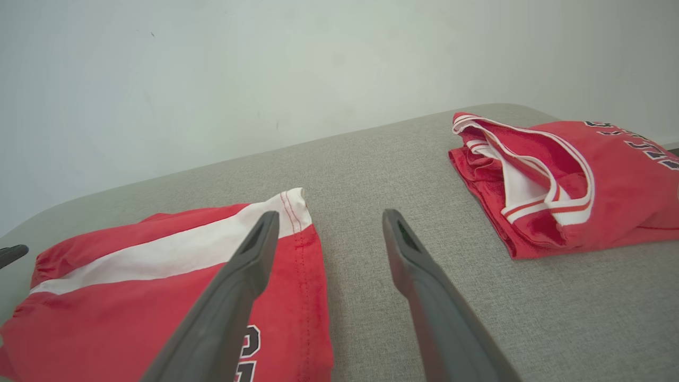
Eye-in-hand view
1. Measure the straight-line distance from pixel (x=177, y=72) to pixel (x=70, y=284). Report lengths in centimetres. Use a full sentence.
The distance of pixel (x=177, y=72) from pixel (x=70, y=284) is about 50.8 cm.
2. Which one is more in the foreground, pixel (x=177, y=72) or pixel (x=442, y=305)? Use a full sentence.
Checking pixel (x=177, y=72) against pixel (x=442, y=305), the one with less depth is pixel (x=442, y=305).
3. Estimate the distance from the camera to pixel (x=298, y=64). Report lengths in centimetres. Use a full sentence.
The depth of pixel (x=298, y=64) is 55.5 cm.
4. How far is pixel (x=70, y=284) from where the picture was taken (centimetres)? Use a full sentence.
From the viewpoint of this photo, pixel (x=70, y=284) is 22.4 cm away.
5. More than 10 cm between the camera and pixel (x=455, y=132)?
yes
